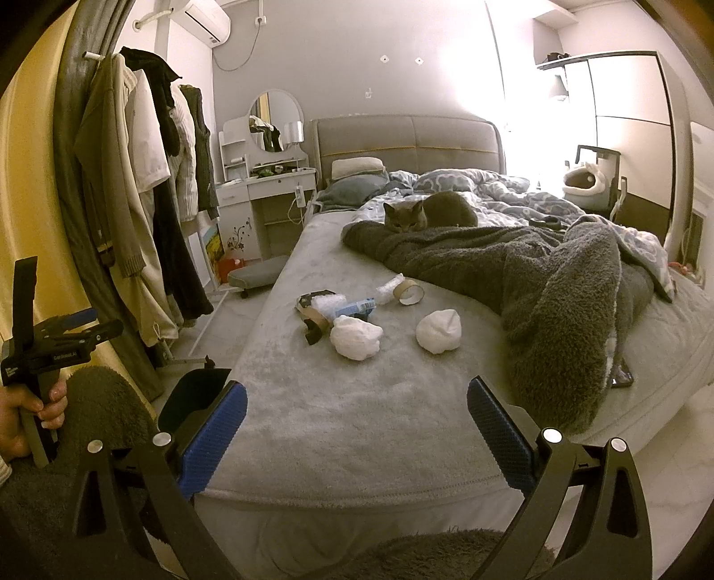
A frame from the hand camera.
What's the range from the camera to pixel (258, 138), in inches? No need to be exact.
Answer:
70 inches
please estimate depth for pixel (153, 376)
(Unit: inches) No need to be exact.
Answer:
33 inches
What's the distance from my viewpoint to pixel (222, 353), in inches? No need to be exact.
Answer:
44 inches
